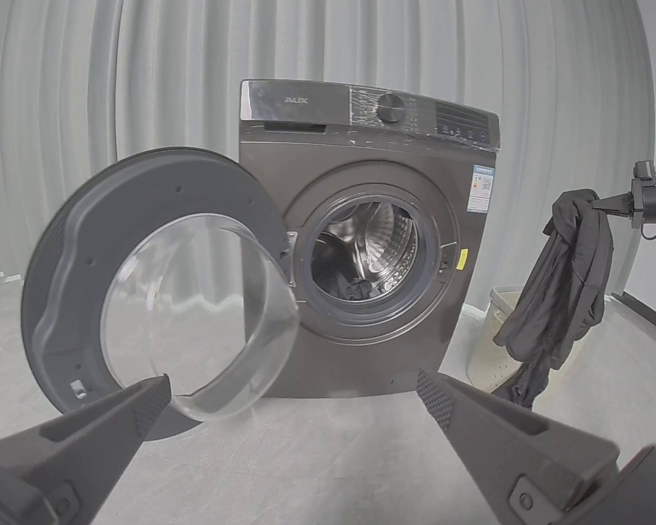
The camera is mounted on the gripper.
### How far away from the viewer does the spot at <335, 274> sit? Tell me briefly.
About 878 millimeters from the camera.

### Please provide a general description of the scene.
A dark grey front-loading washing machine stands on a pale floor before light, curtain-like folds. On the right, another gripper holds a dark garment near a pale basket. Two gripper fingers extend into the foreground from the lower corners.

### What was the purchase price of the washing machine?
The photo cannot tell.

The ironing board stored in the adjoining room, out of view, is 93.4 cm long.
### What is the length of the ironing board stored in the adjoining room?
The ironing board is 93.4 cm long.

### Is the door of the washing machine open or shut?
It is open.

